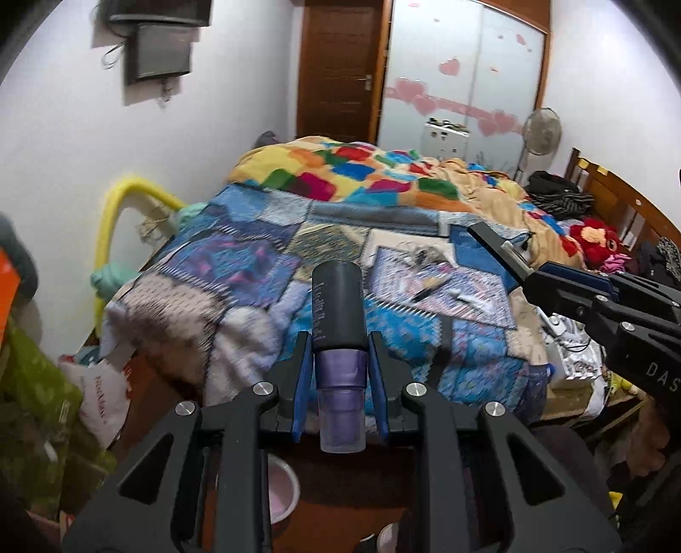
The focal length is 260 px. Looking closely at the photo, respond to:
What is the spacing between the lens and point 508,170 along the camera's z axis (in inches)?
79.71

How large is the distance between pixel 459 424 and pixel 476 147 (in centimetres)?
256.7

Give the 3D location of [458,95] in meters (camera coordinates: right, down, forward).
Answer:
(1.014, -1.552, 1.703)

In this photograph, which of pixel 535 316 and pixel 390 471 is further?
pixel 390 471

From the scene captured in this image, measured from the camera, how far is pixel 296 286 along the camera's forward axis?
493 millimetres

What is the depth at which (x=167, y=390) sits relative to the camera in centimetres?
69.7

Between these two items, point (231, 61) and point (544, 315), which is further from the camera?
point (231, 61)

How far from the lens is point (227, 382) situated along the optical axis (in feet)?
1.256

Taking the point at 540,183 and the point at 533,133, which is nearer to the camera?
the point at 540,183

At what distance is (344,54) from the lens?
2.041 m

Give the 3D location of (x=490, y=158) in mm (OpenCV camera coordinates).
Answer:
(1409, -1096, 2006)

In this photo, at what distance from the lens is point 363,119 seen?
8.256 feet

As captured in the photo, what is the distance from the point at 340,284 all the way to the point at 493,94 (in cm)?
258.2

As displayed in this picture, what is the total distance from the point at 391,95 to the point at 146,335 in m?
2.316

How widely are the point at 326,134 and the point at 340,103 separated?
41.5 centimetres

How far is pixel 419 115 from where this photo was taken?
188.7 cm

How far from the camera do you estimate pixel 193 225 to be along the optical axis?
0.624m

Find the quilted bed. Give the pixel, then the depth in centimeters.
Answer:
[255, 272], 48.9 centimeters
